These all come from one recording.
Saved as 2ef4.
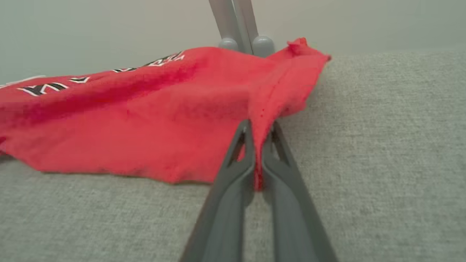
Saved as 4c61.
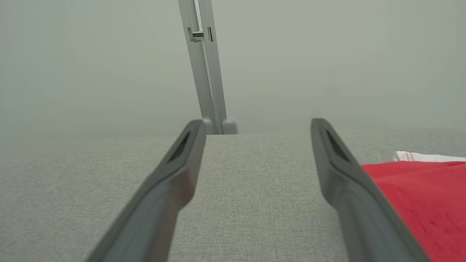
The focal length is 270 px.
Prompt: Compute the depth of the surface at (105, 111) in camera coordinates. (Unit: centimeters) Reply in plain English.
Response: Around 82.4 cm.

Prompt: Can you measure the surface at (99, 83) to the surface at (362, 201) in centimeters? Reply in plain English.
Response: They're about 83.2 cm apart.

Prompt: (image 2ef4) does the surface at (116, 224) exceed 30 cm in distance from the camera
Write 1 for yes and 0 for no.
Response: 0

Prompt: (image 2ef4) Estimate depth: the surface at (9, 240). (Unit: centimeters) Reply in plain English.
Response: Close to 15.0 cm.

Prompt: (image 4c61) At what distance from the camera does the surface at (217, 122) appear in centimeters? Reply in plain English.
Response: Estimated at 79.6 cm.

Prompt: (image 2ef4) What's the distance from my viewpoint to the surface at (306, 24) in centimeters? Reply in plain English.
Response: The depth is 44.1 cm.

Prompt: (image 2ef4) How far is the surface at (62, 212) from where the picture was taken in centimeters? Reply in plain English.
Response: It's 15.4 cm away.

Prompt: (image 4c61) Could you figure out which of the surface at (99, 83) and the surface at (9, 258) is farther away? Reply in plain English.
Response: The more distant is the surface at (99, 83).

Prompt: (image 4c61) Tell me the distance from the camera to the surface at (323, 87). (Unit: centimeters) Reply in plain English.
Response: Approximately 68.5 cm.

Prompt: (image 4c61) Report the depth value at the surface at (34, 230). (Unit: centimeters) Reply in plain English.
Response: Approximately 32.6 cm.

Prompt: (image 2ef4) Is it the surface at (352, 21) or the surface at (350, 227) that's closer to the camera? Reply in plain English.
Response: It's the surface at (350, 227).

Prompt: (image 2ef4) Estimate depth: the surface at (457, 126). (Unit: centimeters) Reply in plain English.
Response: Roughly 13.1 cm.

